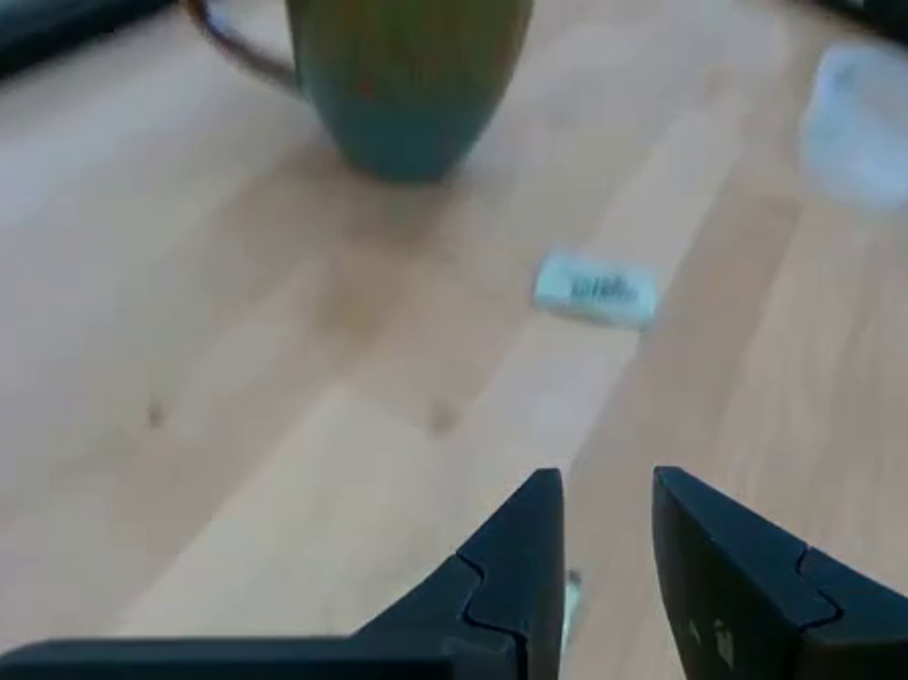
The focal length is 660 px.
**Question:** to get to the mug, which way does the gripper go and how far on each axis
a: right: 6.7 cm, then down: 7.9 cm, then forward: 18.5 cm
b: right: 6.7 cm, then up: 7.9 cm, then forward: 18.5 cm
c: left: 6.7 cm, then down: 7.9 cm, then forward: 18.5 cm
d: left: 6.7 cm, then up: 7.9 cm, then forward: 18.5 cm
**Answer:** d

